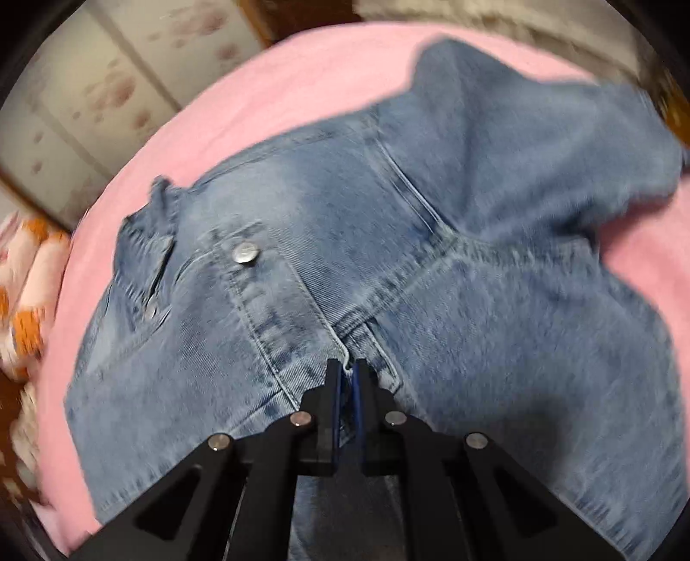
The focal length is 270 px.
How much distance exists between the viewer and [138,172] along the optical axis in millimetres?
510

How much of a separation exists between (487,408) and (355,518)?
7.5 centimetres

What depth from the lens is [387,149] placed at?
0.16 m

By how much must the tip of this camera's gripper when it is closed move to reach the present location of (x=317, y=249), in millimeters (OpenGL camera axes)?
(-17, 62, -19)

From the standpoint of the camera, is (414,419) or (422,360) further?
(422,360)

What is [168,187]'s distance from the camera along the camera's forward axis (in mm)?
236

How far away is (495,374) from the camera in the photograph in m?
0.09

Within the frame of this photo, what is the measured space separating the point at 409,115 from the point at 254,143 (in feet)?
0.55

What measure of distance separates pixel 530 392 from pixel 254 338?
13.5cm

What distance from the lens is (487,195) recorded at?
11.4 cm

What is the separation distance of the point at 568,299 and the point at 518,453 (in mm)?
68

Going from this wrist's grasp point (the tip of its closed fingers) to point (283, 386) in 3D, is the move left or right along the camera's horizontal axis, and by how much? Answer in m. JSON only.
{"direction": "left", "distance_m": 0.030}

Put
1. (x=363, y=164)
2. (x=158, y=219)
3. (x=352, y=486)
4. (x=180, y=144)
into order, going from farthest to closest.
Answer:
(x=180, y=144) → (x=158, y=219) → (x=363, y=164) → (x=352, y=486)

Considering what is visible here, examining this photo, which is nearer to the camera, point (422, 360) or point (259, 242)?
point (422, 360)

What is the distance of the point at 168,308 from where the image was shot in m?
0.17

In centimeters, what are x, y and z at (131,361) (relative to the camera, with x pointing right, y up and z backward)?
(-18.8, -5.9, -17.1)

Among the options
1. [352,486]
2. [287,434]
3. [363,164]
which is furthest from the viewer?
[363,164]

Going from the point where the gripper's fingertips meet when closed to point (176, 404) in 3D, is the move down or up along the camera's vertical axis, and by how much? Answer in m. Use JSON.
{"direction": "down", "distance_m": 0.031}

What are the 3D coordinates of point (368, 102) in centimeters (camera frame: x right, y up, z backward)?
(2.1, 17.6, -19.5)

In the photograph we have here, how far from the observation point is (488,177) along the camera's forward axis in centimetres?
11.6

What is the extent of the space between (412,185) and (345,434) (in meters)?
0.14

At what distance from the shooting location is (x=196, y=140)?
356 millimetres

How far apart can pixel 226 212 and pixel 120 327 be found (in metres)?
0.17

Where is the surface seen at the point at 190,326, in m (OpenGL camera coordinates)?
(-0.101, -0.021, -0.152)

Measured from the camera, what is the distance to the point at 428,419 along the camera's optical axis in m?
0.10

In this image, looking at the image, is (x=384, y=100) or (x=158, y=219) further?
(x=158, y=219)

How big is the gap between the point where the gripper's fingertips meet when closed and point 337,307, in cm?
3.1
